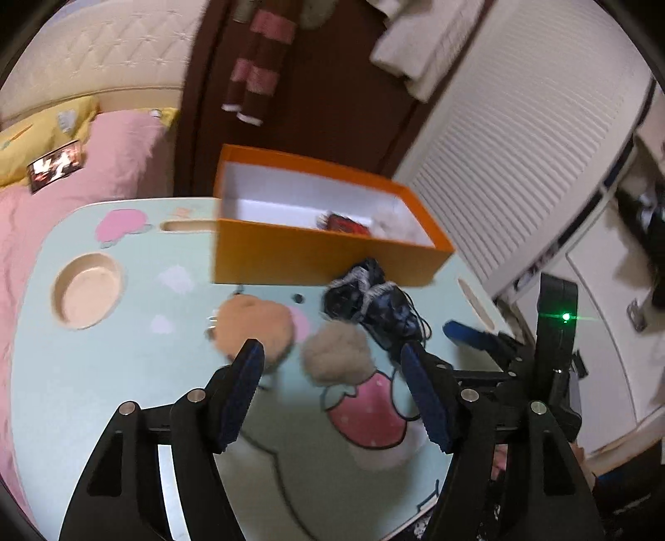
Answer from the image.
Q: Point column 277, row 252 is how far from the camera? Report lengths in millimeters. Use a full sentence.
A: From the viewpoint of this photo, point column 277, row 252 is 183 millimetres away.
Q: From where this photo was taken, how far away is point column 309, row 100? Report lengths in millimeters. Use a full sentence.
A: Point column 309, row 100 sits 639 millimetres from the camera.
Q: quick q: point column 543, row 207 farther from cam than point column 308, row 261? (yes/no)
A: yes
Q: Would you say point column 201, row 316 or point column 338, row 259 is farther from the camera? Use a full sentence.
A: Of point column 201, row 316 and point column 338, row 259, the more remote from the camera is point column 338, row 259.
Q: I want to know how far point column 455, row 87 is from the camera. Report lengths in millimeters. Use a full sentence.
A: The distance between the lens and point column 455, row 87 is 619 millimetres.
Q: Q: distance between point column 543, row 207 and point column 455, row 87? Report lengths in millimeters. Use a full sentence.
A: Going straight from point column 543, row 207 to point column 455, row 87 covers 524 millimetres.
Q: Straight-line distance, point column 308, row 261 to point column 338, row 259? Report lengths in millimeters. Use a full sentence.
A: The 3D distance between point column 308, row 261 and point column 338, row 259 comes to 25 millimetres.
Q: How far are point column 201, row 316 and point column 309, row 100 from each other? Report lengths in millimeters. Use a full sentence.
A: The estimated distance from point column 309, row 100 to point column 201, row 316 is 738 millimetres.
